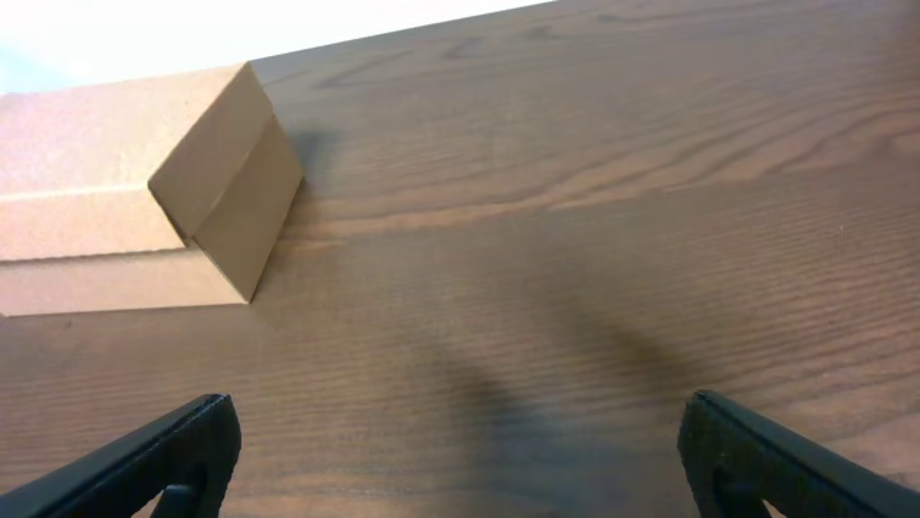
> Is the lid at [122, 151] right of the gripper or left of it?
left
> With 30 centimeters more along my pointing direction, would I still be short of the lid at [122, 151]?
No
